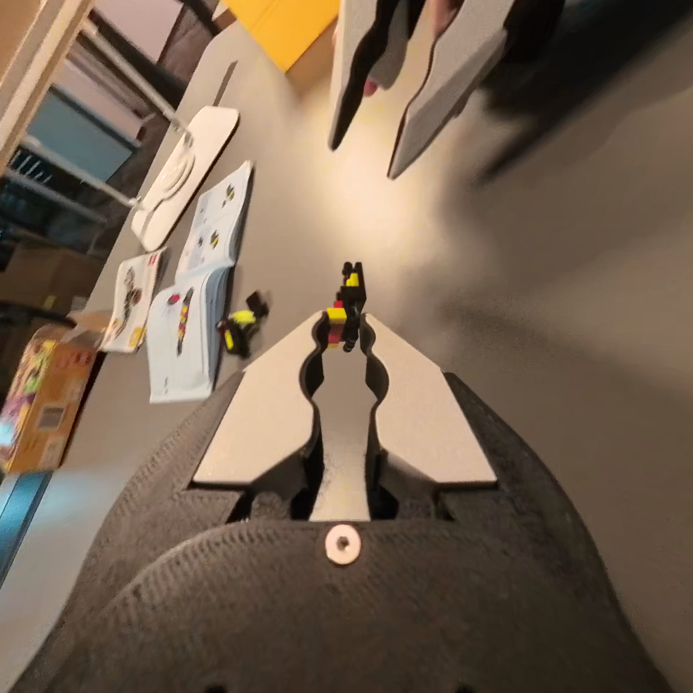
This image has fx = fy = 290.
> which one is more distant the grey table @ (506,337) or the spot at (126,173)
The spot at (126,173)
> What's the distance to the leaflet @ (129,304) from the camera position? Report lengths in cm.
38.9cm
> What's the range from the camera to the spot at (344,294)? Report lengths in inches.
5.7in
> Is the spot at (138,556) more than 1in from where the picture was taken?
Yes
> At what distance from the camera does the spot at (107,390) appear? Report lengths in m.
0.363m
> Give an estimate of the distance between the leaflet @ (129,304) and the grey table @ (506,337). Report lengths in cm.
44.7cm
